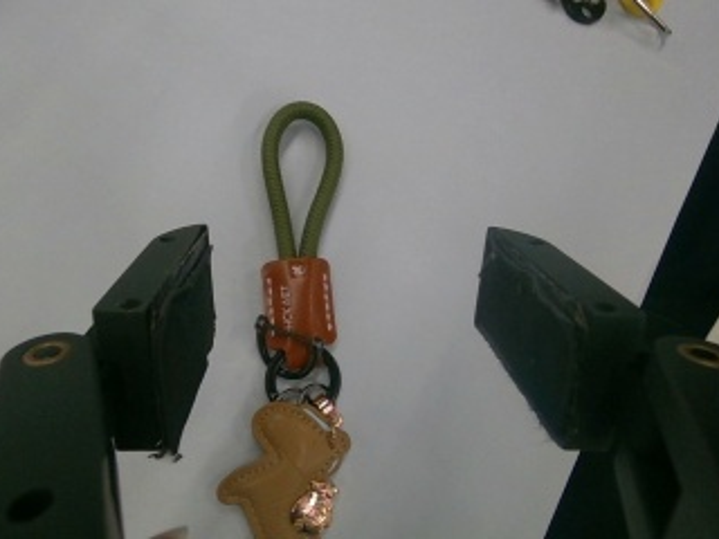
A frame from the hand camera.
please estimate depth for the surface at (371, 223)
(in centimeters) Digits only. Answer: 20.3
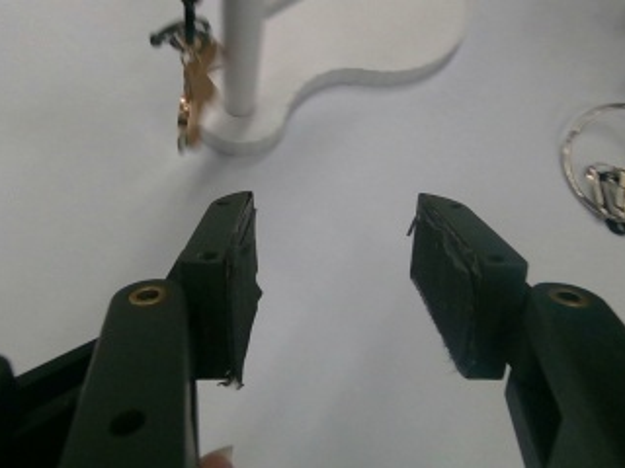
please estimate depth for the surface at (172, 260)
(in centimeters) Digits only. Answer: 23.2
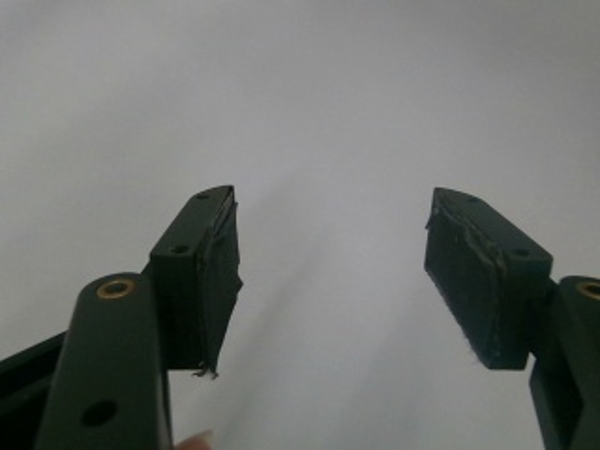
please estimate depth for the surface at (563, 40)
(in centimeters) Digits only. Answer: 25.4
